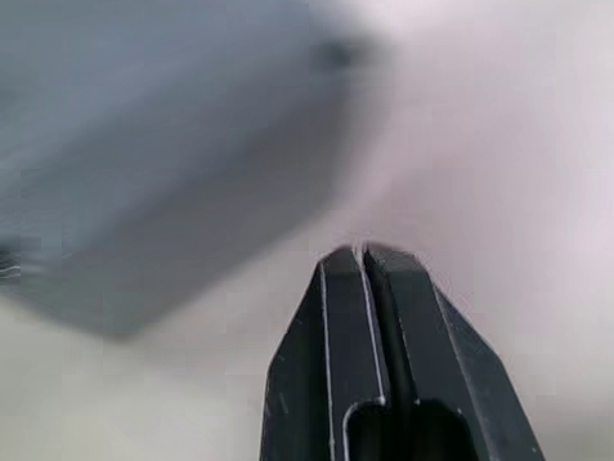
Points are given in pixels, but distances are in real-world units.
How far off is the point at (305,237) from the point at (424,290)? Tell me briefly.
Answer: Close to 0.047 m.
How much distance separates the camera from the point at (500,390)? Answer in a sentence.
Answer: I'd estimate 0.061 m.
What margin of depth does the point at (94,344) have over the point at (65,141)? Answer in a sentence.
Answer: I'd say 0.026 m.
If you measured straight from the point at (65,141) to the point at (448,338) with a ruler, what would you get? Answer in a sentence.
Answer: I get 0.068 m.
